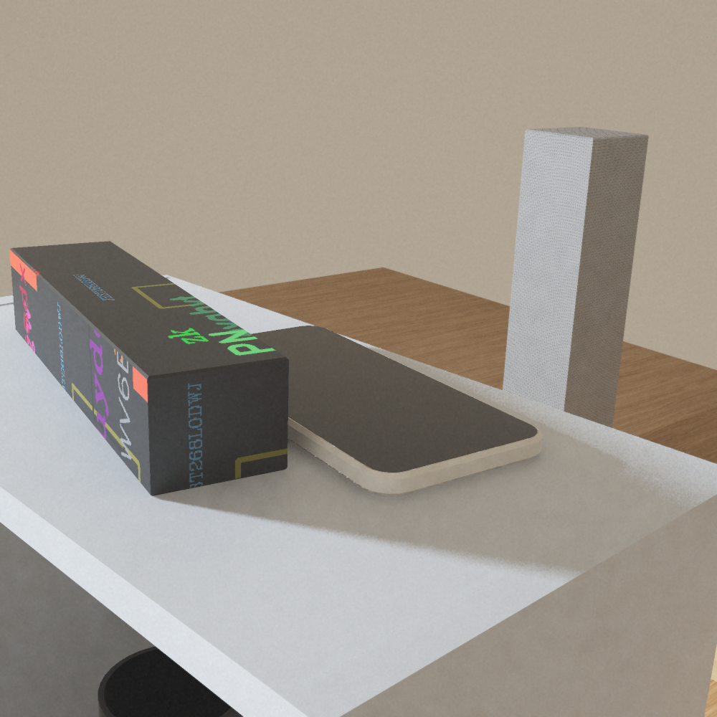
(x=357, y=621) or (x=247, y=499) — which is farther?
(x=247, y=499)

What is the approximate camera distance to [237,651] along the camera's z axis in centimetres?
23.8

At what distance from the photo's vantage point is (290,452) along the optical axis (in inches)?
13.78

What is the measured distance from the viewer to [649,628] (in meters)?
0.319

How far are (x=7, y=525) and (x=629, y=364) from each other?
495.1 cm

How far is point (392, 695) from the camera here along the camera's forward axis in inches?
8.97

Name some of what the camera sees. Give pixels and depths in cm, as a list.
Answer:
- box (153, 366): 30.9 cm

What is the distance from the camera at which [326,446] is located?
33.8cm

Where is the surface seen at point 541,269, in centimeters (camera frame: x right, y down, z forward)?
(58.6, -28.6, 320.1)

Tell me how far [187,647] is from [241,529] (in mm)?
52

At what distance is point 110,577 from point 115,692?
297mm

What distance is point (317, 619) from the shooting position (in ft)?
0.827

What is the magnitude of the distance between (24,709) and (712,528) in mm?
429

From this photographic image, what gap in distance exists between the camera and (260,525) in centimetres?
29.8

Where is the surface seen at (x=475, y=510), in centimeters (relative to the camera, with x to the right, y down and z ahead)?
(3.7, 4.8, 31.2)

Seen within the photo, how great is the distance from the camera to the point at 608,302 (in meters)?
3.227

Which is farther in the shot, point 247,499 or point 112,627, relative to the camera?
point 112,627

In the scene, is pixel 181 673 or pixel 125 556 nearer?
pixel 125 556
